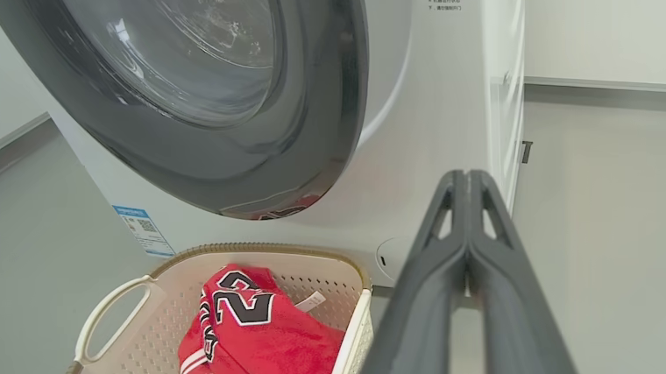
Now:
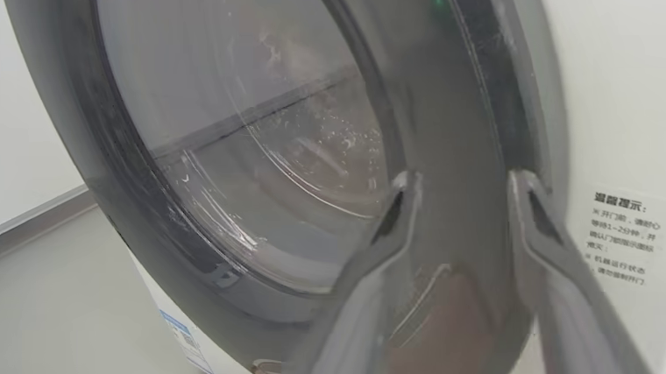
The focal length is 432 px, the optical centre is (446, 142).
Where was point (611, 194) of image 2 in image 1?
out of view
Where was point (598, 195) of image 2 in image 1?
out of view
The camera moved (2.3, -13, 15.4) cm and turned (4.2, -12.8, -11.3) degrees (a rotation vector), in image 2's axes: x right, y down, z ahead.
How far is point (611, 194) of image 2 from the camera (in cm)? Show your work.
Match in image 1: out of view, so can't triangulate
Estimated depth ≈ 17.0 cm
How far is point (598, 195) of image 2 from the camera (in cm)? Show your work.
Match in image 1: out of view, so can't triangulate
Estimated depth ≈ 17.3 cm
